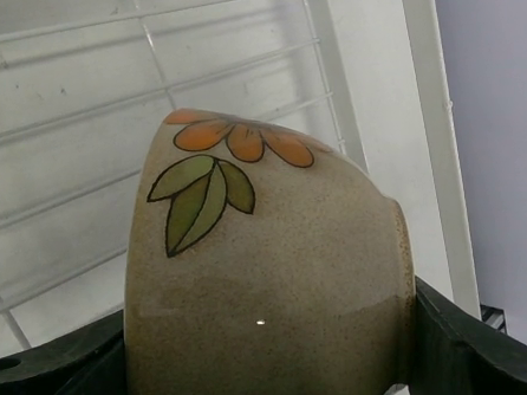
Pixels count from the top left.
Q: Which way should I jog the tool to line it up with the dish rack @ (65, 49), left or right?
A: left
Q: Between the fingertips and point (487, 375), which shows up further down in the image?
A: point (487, 375)
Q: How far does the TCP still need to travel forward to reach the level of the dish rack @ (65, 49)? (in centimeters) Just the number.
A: 9.9
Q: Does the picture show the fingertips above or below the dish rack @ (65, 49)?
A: below
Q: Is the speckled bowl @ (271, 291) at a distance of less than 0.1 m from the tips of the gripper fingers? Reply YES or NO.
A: YES
